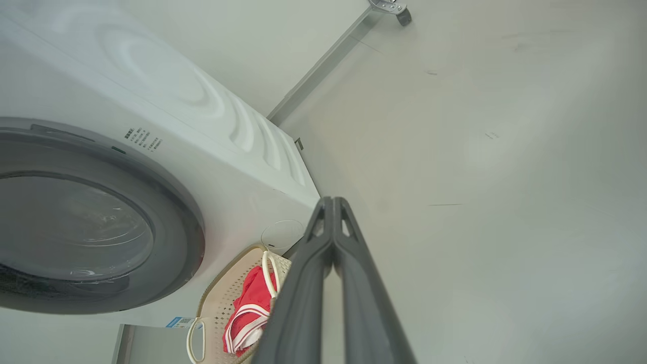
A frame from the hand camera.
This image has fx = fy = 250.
Prompt: Kindly provide the distance between point [248, 277] and point [386, 199]. Use cm.
Response: about 37.6 cm

Prompt: Kindly provide the distance between point [574, 52] and point [317, 101]. Use cm.
Response: about 77.0 cm

Prompt: Kindly provide the distance between point [503, 79] and point [248, 90]. Use cm.
Response: about 82.0 cm

Prompt: From the camera, how far is point [386, 199]? Use cm.
Response: about 57.9 cm

